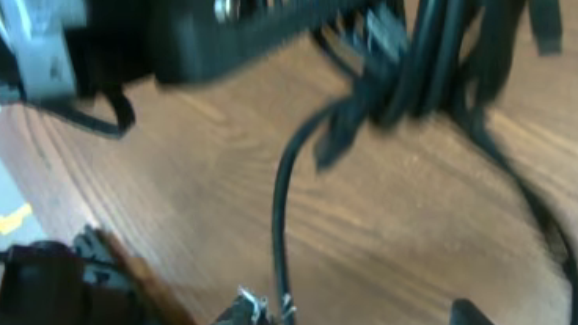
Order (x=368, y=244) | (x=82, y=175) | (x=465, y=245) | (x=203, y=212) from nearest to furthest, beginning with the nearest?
(x=465, y=245) → (x=368, y=244) → (x=203, y=212) → (x=82, y=175)

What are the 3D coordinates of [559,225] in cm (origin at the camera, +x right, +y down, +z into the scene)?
(21.5, 5.1, 38.0)

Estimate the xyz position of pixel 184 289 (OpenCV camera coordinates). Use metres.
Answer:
(-0.107, 0.133, 0.566)

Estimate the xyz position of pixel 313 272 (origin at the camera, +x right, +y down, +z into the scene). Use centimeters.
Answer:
(2.5, 10.4, 49.3)

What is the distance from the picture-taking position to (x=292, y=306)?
1.593ft

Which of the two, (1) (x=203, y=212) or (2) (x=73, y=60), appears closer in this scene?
(2) (x=73, y=60)

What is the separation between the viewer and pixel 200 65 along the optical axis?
14.3cm

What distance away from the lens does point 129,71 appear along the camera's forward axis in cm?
14.4

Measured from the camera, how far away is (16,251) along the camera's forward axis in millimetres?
458

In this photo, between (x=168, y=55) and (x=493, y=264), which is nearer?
(x=168, y=55)

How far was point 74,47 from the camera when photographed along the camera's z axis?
0.12 m

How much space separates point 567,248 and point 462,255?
3.36 inches

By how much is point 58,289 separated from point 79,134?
38.1 centimetres

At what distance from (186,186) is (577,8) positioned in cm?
47.3

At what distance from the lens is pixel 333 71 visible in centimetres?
58.9

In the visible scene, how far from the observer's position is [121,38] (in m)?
0.14

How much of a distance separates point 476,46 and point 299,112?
494mm

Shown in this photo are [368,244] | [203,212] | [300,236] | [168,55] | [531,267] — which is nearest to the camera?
[168,55]

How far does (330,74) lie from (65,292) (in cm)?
34.0

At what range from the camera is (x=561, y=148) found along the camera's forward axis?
0.41 metres

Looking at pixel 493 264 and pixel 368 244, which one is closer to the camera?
pixel 493 264

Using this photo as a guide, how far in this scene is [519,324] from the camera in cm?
37.8

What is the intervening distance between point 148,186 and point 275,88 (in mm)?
201
